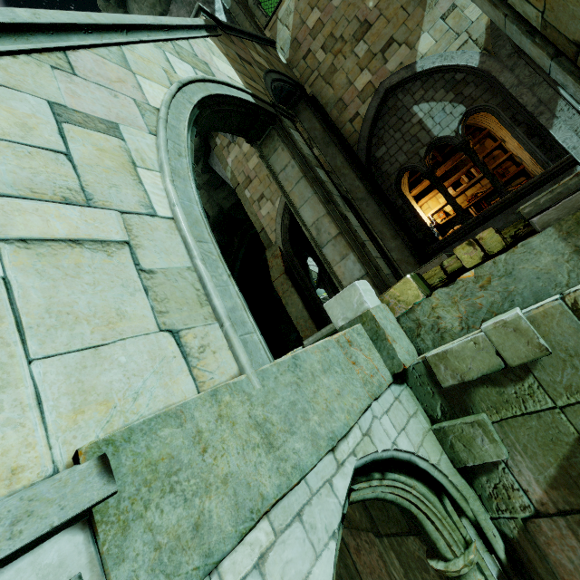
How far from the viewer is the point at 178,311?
6.61 ft

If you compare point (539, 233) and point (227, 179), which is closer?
point (539, 233)

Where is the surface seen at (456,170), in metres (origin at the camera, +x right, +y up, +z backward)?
(6.21, 4.45, -10.83)

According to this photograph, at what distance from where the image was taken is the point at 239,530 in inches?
59.0

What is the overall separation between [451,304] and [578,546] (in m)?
2.53

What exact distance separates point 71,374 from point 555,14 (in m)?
5.93

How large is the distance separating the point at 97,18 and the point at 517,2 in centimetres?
528

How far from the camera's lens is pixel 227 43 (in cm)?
663

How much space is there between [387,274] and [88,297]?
4.67 meters

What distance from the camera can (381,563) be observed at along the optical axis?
163 inches

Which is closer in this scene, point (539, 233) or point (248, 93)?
point (539, 233)

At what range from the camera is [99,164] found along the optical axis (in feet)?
7.38

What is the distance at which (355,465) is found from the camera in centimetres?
240

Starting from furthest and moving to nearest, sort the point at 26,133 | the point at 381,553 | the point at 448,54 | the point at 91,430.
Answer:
the point at 448,54 → the point at 381,553 → the point at 26,133 → the point at 91,430

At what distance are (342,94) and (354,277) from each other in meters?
7.34

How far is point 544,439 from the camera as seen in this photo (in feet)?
9.44

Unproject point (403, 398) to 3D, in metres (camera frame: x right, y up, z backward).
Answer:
(1.31, -1.25, -3.34)

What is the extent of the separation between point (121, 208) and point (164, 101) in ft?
6.23

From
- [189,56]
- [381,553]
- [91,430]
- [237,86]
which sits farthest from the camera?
[237,86]

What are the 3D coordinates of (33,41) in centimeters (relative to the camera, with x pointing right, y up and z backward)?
(-218, 212, -247)

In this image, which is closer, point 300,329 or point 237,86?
point 237,86

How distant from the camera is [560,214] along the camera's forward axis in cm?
297

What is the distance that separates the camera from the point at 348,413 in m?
2.50
